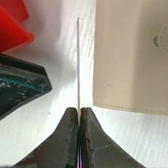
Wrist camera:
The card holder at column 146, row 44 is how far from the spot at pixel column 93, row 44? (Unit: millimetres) Straight line: 46 millimetres.
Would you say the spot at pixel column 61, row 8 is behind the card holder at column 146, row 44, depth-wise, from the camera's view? yes
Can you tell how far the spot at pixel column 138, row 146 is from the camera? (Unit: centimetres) Depth: 23.9 centimetres.
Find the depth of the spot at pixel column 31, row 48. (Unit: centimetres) I'd estimate 26.1 centimetres.
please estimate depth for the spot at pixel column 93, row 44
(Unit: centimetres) About 24.0 centimetres.
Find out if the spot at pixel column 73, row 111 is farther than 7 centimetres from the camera yes
